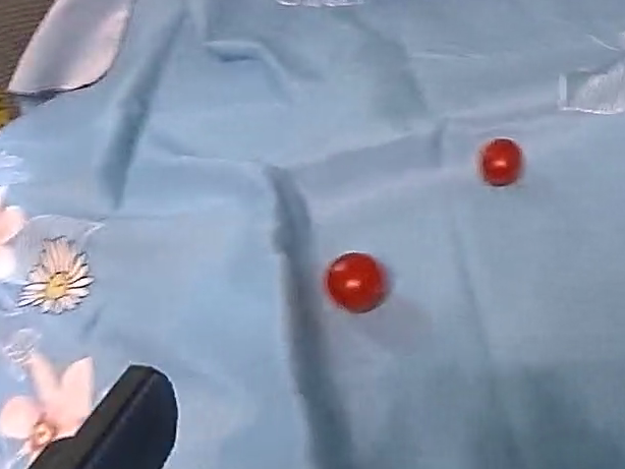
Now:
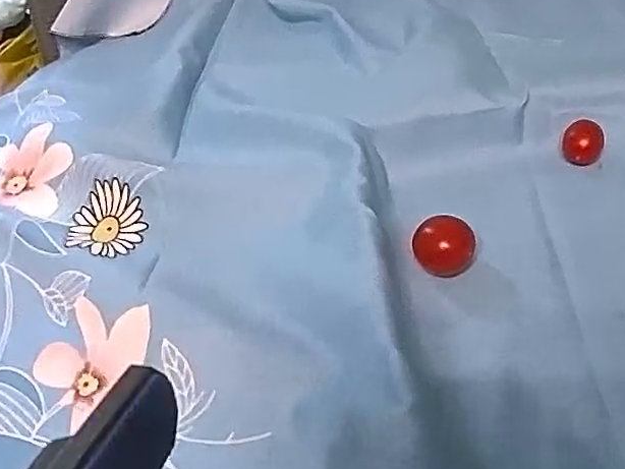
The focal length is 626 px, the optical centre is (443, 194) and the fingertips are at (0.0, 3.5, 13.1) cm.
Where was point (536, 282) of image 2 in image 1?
[451, 311]
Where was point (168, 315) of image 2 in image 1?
[107, 366]
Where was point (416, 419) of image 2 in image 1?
[319, 460]
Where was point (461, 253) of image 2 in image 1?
[371, 290]
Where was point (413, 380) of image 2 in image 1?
[318, 422]
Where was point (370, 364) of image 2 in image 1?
[280, 407]
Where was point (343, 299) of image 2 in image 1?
[257, 345]
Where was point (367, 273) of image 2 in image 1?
[277, 319]
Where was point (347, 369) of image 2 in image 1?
[262, 412]
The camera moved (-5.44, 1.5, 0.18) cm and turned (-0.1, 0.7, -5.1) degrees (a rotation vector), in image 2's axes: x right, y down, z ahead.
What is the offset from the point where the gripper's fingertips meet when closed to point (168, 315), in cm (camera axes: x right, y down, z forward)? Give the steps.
In image 1: (107, 366)
Lens distortion: too large to triangulate
Estimated depth ≈ 29.4 cm
Right of the camera ≈ -14.1 cm
Down from the camera ≈ 6.2 cm
From the fingertips = (right, down, depth) − fingertips = (-14.1, 6.2, 29.4) − (0.0, 3.5, 13.1) = (-14.1, 2.7, 16.3) cm
Would the fingertips close on that exact spot? no
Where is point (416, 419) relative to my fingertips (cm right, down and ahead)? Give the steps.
In image 1: (319, 460)
Lens distortion: too large to triangulate
Estimated depth ≈ 23.5 cm
Right of the camera ≈ -1.0 cm
Down from the camera ≈ 8.9 cm
From the fingertips = (right, down, depth) − fingertips = (-1.0, 8.9, 23.5) − (0.0, 3.5, 13.1) = (-1.0, 5.4, 10.4) cm
Would the fingertips close on that exact spot? no
